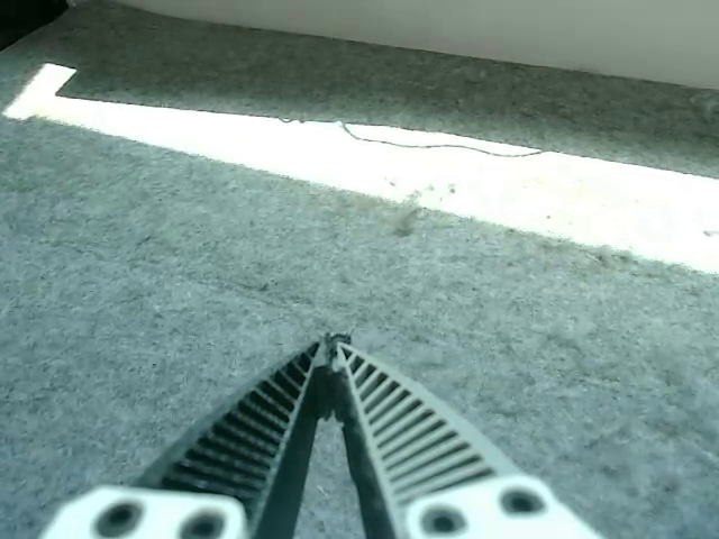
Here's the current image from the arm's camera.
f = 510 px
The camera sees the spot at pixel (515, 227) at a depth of 13 inches.
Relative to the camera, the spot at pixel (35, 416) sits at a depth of 10 inches.
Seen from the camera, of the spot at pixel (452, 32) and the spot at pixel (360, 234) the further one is the spot at pixel (452, 32).
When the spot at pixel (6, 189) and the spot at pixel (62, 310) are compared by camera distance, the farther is the spot at pixel (6, 189).
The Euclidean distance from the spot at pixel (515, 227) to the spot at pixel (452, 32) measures 9 inches.
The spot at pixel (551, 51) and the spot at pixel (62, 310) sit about 17 inches from each other.
